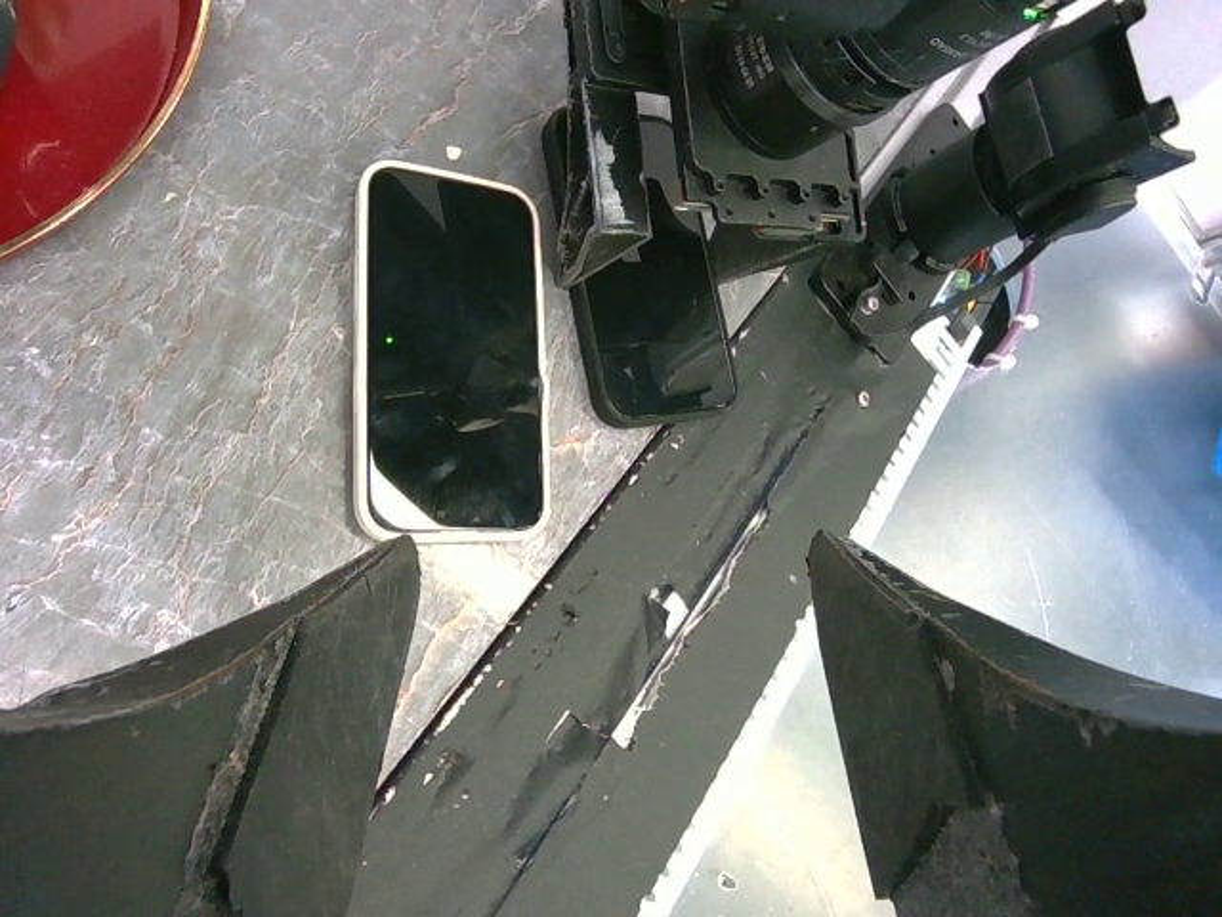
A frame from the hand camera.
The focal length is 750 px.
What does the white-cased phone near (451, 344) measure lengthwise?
Roughly 150 millimeters
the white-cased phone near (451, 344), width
Roughly 76 millimeters
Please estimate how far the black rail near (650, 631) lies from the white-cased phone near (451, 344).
Roughly 147 millimeters
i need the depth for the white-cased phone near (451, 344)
Roughly 294 millimeters
